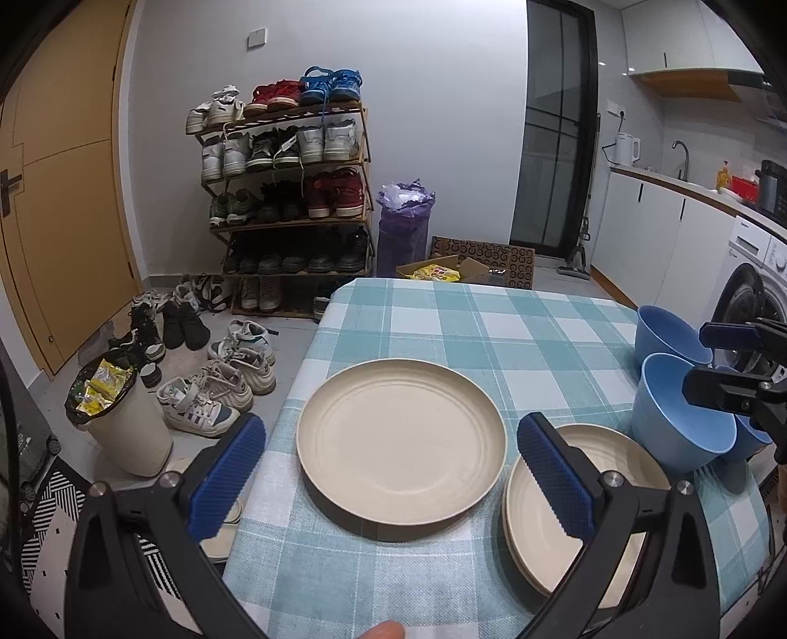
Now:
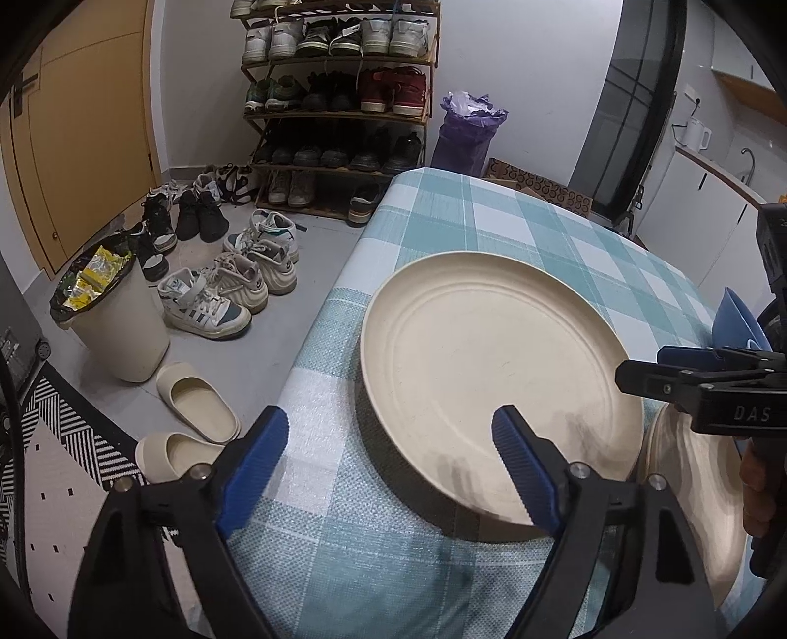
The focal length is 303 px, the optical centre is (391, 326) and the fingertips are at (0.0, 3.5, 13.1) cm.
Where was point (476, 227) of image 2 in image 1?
[391, 331]
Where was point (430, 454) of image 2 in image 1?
[342, 492]
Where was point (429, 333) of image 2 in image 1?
[344, 422]
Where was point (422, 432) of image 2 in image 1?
[341, 482]
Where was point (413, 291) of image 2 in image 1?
[334, 395]
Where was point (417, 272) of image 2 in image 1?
[336, 382]
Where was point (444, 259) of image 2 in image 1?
[355, 369]
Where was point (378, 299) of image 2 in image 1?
[307, 405]
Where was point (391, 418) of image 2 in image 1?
[318, 478]
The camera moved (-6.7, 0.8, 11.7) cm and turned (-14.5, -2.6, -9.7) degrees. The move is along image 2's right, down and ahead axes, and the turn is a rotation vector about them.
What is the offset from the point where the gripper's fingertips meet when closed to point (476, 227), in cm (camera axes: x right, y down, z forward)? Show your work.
Match in image 1: (391, 331)
Lens distortion: too large to triangulate
Estimated depth: about 31.7 cm
Right of the camera: about 9.5 cm
Down from the camera: about -11.1 cm
Offset = (right, down, depth) - fingertips = (9.5, -11.1, 31.7) - (0.0, 3.5, 13.1) = (9.5, -14.6, 18.6) cm
Would closing now pinch that exact spot? no
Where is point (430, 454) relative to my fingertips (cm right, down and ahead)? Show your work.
Match in image 1: (342, 492)
Lens distortion: too large to triangulate
Estimated depth: about 13.5 cm
Right of the camera: about 1.9 cm
Down from the camera: about 6.2 cm
Offset = (right, down, depth) - fingertips = (1.9, 6.2, 13.5) - (0.0, 3.5, 13.1) = (1.9, 2.7, 0.4) cm
Would closing now pinch that exact spot? no
